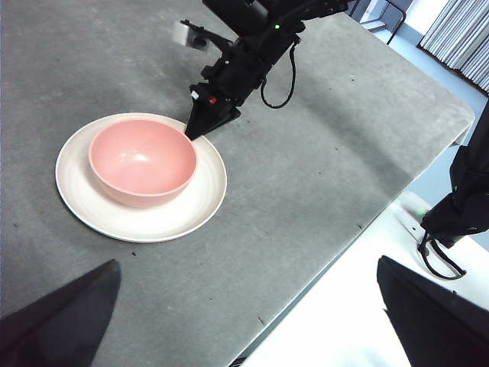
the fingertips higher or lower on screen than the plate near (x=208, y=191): lower
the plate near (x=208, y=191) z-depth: 0.463 meters
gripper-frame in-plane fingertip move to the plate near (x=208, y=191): 0.056 meters left; 0.101 meters down
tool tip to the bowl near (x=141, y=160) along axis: 0.344 meters
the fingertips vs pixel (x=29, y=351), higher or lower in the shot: higher
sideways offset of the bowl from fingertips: 0.147 meters left
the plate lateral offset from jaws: 0.056 meters left
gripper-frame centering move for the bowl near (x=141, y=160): 0.147 meters left; 0.064 meters down
